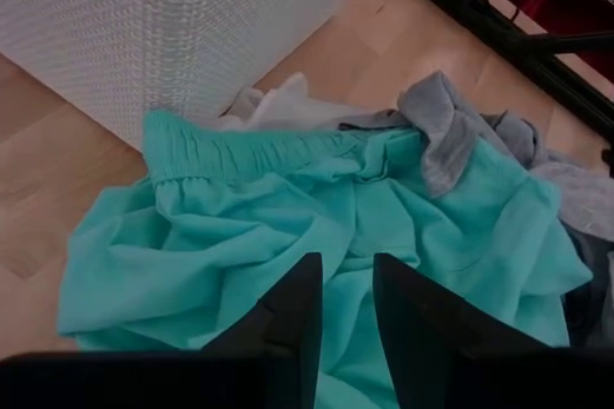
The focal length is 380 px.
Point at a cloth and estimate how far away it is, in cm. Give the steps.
Location: (347, 272)
Edge pixels: (68, 250), (580, 286)
Span in pixels = √((580 - 68)² + (286 - 250)²) = 513 px
True span ≈ 31.7 cm
Distance = focal length · true span / span in pixels = 380 · 31.7 / 513 = 23.5 cm
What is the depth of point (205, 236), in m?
0.210
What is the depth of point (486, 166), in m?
0.265
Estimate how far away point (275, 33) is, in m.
0.309
